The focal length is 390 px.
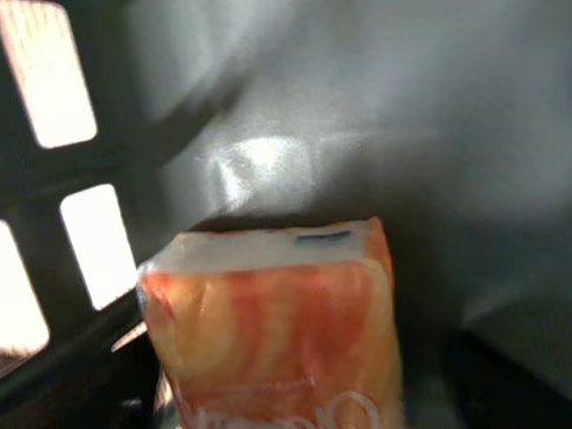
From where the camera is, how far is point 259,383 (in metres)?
0.075

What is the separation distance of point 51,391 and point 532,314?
9.6 cm

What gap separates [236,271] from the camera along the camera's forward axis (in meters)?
0.074

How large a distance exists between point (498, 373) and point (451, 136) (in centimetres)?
4.8

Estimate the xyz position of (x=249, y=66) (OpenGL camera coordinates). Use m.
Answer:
(-0.008, 0.033, -0.087)

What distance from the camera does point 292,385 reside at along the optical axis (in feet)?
0.241

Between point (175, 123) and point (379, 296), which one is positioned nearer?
point (379, 296)

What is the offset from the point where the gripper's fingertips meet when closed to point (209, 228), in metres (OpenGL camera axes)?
(-0.024, 0.030, -0.006)

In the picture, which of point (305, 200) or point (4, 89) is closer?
point (4, 89)

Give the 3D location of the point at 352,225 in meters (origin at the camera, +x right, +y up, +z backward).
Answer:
(0.015, -0.003, -0.086)

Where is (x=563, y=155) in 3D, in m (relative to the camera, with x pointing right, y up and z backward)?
(0.055, 0.012, -0.073)

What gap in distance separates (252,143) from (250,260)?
0.029 meters

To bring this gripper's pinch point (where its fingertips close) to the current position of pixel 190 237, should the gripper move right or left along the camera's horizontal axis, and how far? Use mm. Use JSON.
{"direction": "left", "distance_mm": 27}

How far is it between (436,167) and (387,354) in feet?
0.131

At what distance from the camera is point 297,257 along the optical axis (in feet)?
0.244

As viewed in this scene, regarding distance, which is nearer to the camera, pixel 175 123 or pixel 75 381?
pixel 75 381

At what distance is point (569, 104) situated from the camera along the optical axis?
0.232 feet

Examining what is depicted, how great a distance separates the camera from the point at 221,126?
0.302 ft

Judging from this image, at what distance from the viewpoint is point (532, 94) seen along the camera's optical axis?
0.236 ft

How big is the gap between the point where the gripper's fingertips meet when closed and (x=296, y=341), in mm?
26

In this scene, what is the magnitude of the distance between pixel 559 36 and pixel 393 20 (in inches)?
1.19

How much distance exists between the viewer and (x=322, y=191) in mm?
90

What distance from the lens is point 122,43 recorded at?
0.290 feet
